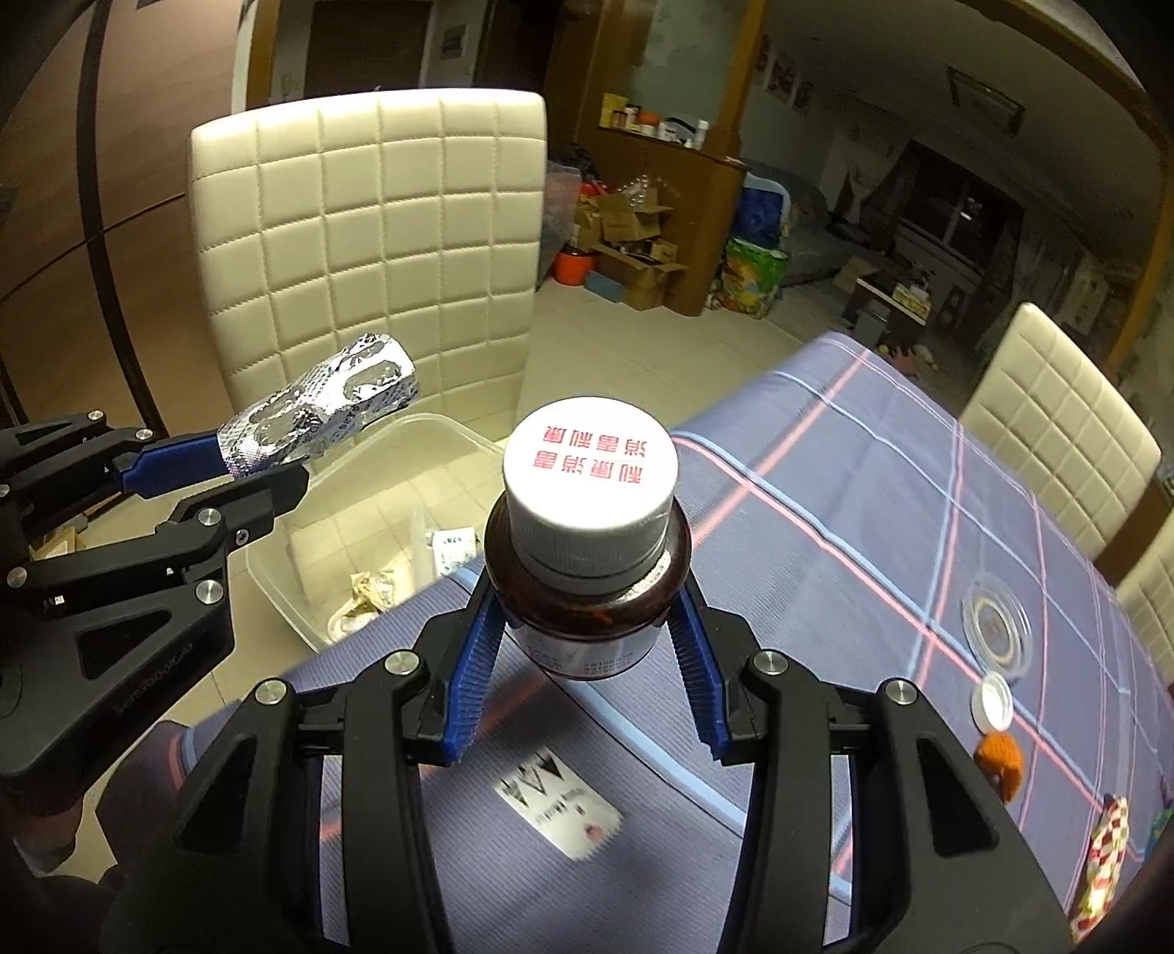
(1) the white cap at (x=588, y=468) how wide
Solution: 1.0 inches
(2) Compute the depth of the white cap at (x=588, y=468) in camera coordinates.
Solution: 2.9 inches
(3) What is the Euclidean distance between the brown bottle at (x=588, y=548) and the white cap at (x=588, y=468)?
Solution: 0.5 inches
